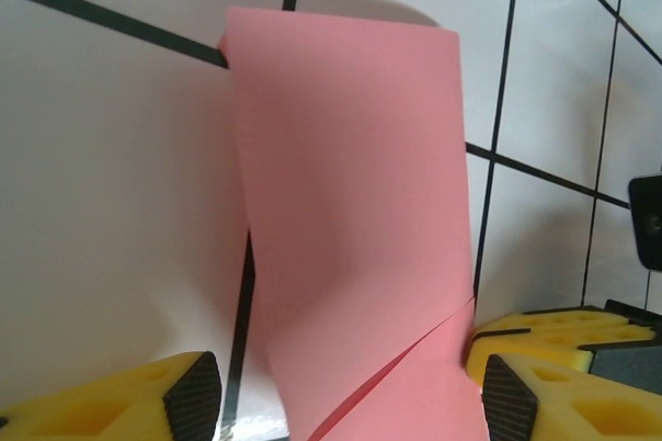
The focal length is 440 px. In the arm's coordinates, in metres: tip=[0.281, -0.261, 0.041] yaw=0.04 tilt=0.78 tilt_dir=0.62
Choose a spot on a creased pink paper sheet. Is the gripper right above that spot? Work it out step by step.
Creased pink paper sheet: at (349, 104)
Where the gripper would land: (274, 332)
Offset right in the image: about 0.026 m
Offset up in the image: about 0.064 m
Image right, in the arm's axes = (cos(yaw), sin(yaw)) = (cos(0.04), sin(0.04)) = (0.999, 0.040)
Image up, in the arm's axes = (-sin(yaw), cos(yaw)) = (-0.040, 0.999)
Move = offset right * image right + offset up * image up = 0.026 * (0.999, 0.040) + 0.064 * (-0.040, 0.999) = (0.023, 0.065) m
New position = tip + move = (0.281, -0.261) + (0.023, 0.065) = (0.304, -0.196) m
Distance to move = sqrt(0.023^2 + 0.065^2) = 0.069 m
Lined up (within 0.02 m)? 0.069 >= 0.02, so no
